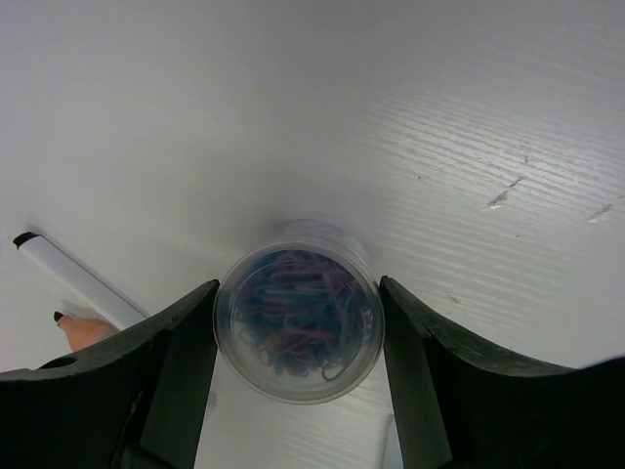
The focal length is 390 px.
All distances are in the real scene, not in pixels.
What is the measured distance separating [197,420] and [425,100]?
156 millimetres

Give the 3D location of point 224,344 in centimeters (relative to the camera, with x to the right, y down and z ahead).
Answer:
(-3.2, 3.7, 13.5)

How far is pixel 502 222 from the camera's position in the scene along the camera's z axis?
177 millimetres

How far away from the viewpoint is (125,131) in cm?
19.5

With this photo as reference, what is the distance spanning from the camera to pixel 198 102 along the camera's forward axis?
0.188m

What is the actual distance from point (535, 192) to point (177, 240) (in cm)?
17.5

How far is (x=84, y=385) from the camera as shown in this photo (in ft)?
0.197

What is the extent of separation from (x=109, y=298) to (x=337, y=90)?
160mm

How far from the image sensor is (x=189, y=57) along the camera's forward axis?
0.185 m

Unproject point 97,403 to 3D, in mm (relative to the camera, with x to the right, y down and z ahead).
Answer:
(-36, 27, 63)

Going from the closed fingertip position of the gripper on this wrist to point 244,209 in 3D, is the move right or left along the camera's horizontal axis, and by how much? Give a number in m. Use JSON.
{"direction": "left", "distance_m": 0.029}

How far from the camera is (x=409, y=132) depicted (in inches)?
6.96

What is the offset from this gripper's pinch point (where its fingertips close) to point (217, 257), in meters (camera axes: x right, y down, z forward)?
(-0.045, -0.009, 0.049)

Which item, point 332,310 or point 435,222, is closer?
point 332,310

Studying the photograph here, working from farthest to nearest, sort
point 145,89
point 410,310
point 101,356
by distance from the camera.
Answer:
1. point 145,89
2. point 410,310
3. point 101,356

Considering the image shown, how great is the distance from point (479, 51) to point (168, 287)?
0.619 feet

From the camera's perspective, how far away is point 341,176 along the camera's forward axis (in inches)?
7.24

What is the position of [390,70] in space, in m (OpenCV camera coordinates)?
(0.034, -0.075, 0.174)

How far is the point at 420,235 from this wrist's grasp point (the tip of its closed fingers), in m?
0.068

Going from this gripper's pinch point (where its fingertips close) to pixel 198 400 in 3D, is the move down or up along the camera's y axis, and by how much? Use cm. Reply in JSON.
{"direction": "down", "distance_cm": 3.0}

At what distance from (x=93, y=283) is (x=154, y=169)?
72 mm

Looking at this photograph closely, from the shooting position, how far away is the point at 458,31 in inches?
6.61

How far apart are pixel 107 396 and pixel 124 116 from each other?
0.167 m

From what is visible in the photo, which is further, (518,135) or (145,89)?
(145,89)

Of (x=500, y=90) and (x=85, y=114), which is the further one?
(x=85, y=114)

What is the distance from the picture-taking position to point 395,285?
13.4 centimetres

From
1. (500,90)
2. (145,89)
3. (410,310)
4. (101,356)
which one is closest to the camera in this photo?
(101,356)
